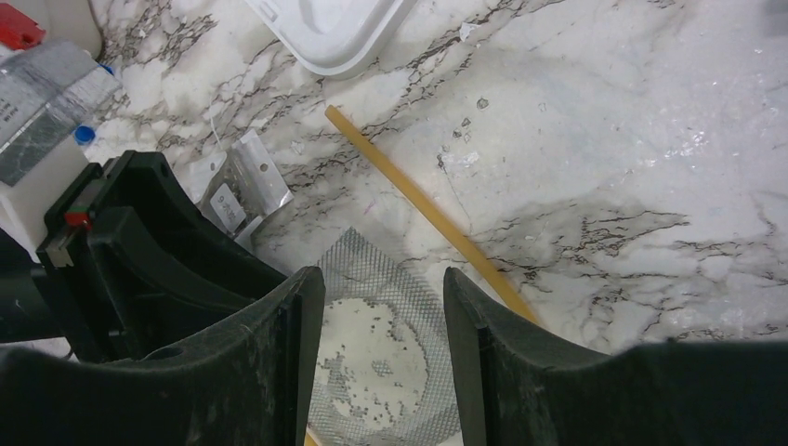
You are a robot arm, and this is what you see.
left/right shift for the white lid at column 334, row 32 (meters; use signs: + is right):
-0.027
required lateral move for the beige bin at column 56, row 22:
left
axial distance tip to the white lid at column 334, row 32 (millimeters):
136
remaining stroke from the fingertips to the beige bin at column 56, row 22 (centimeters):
24.2
